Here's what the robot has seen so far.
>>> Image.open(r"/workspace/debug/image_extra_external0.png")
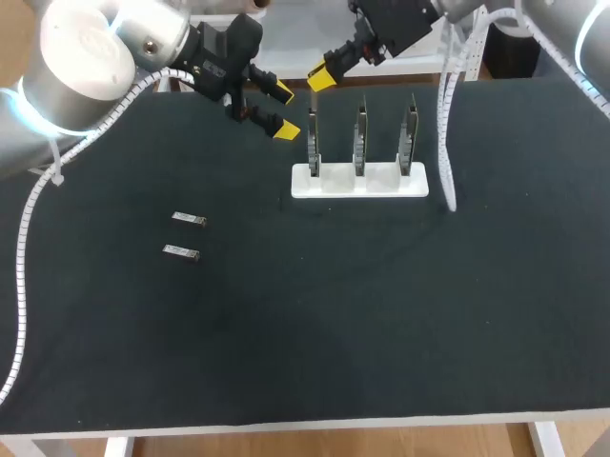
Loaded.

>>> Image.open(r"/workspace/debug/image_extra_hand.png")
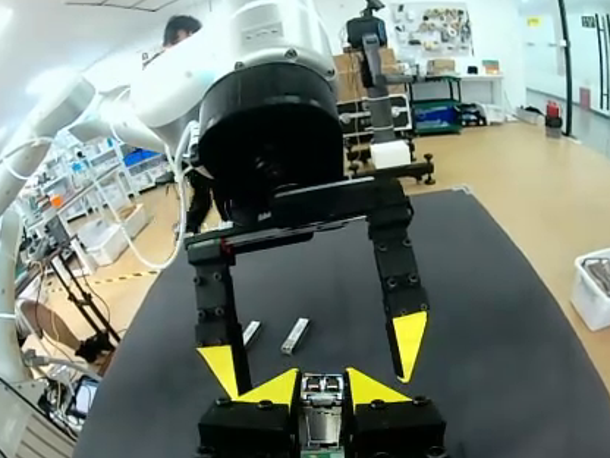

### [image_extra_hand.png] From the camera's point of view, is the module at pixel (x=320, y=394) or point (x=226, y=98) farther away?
Point (x=226, y=98)

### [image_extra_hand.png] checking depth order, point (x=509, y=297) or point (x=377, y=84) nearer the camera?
Point (x=509, y=297)

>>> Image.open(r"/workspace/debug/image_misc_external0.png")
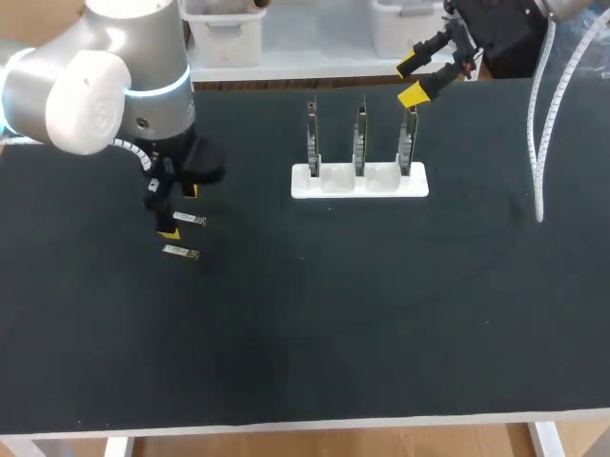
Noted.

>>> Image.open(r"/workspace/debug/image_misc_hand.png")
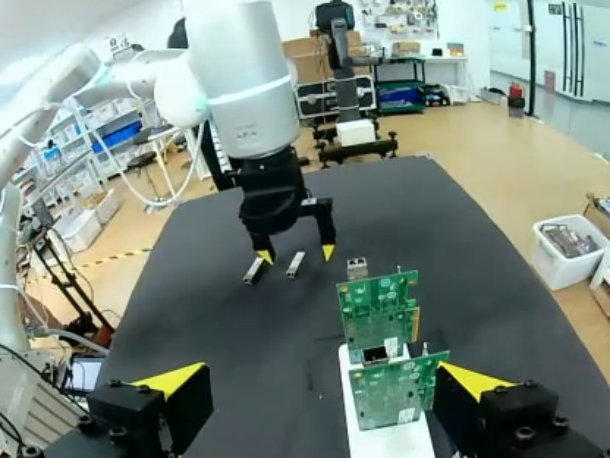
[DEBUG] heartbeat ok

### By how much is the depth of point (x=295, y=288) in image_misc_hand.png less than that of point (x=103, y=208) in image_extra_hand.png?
293.6 centimetres

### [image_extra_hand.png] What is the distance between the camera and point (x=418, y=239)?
49.2 centimetres

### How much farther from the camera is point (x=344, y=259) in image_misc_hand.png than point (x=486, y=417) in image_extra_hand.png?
26.0 centimetres

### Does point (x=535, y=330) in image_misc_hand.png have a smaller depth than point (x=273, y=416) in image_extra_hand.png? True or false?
False

